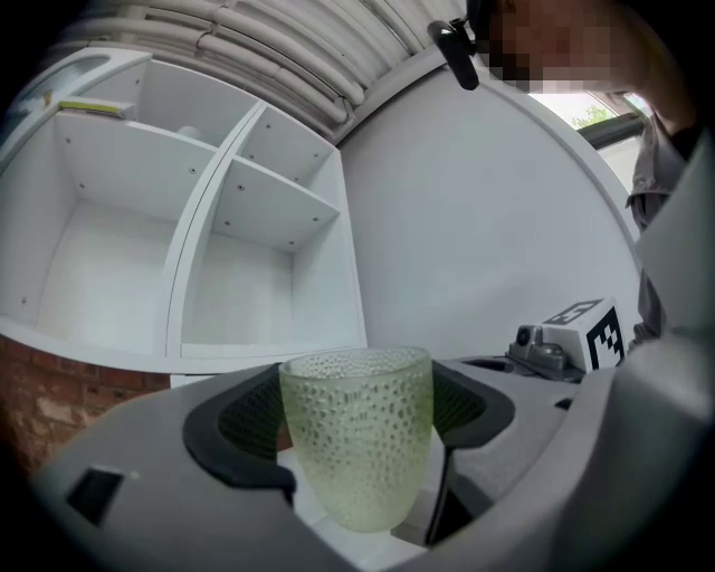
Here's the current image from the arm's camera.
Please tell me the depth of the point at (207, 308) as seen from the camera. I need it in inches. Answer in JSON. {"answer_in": 12.2}
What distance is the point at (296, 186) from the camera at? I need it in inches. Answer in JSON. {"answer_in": 11.8}
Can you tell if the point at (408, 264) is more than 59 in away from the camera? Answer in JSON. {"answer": false}
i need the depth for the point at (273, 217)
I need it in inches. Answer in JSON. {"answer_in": 14.2}
